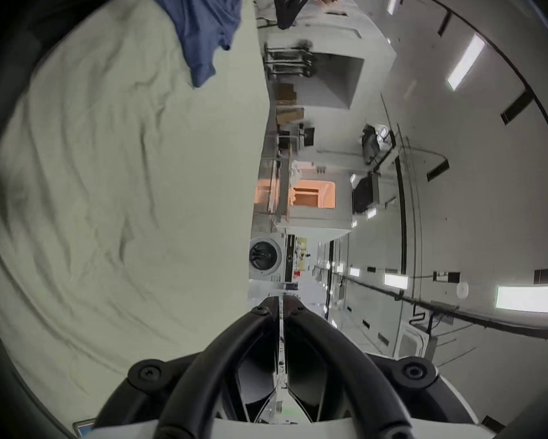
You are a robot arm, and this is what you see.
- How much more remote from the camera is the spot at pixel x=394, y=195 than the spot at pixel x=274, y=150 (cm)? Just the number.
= 142.4
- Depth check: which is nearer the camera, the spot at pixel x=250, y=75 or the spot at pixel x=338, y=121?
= spot at pixel x=250, y=75
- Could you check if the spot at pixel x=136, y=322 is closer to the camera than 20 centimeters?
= no
